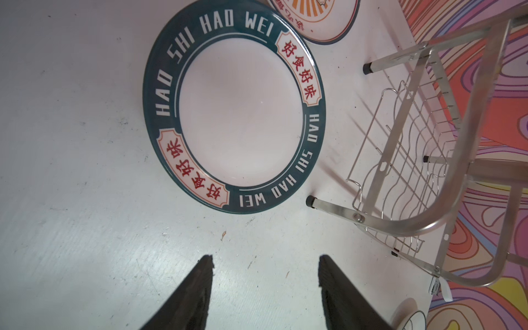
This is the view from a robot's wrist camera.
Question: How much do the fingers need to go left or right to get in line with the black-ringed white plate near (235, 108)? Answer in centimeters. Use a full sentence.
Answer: Measured sideways from the fingers, the position of the black-ringed white plate near (235, 108) is 3.0 centimeters to the left.

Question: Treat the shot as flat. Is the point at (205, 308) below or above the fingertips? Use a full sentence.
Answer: The point at (205, 308) appears below the fingertips in the shot.

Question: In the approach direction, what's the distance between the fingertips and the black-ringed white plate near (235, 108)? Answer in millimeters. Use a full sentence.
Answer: Projected onto the approach axis, the distance from the fingertips to the black-ringed white plate near (235, 108) comes to 142 millimeters.

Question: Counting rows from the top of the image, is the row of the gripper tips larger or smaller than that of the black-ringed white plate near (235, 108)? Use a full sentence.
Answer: The row number is larger for the gripper tips.

